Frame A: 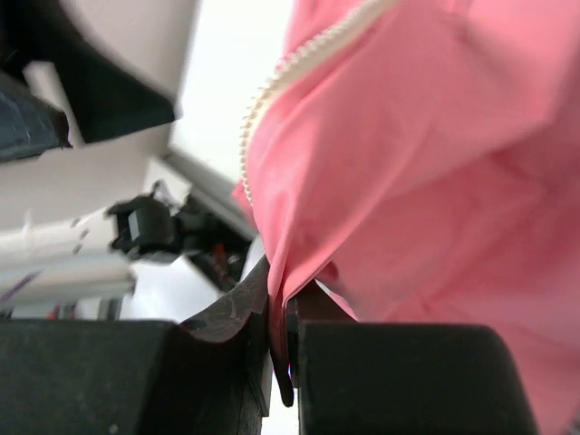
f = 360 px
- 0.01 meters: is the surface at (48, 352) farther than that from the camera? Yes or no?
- yes
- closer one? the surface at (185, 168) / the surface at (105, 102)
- Should be the surface at (105, 102).
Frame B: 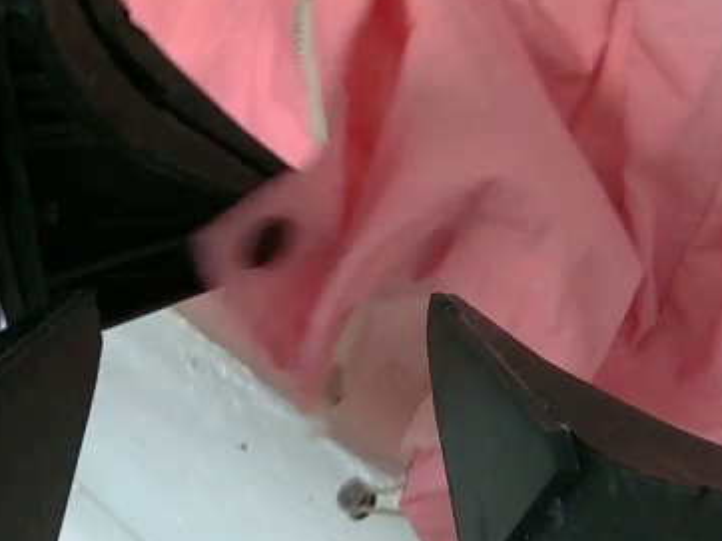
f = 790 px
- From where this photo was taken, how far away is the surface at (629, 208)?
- About 0.326 meters from the camera.
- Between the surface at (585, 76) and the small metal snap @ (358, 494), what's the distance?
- About 0.235 meters, straight-line.
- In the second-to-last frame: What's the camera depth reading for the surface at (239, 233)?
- It's roughly 0.523 meters from the lens.
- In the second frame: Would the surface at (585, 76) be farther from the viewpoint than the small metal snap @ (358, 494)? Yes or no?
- no
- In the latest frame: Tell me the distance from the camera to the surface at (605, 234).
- Maybe 0.258 meters.
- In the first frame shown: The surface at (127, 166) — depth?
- 0.727 meters.
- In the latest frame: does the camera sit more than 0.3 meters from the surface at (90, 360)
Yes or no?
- no
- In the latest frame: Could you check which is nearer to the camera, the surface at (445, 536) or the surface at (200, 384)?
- The surface at (445, 536) is nearer.
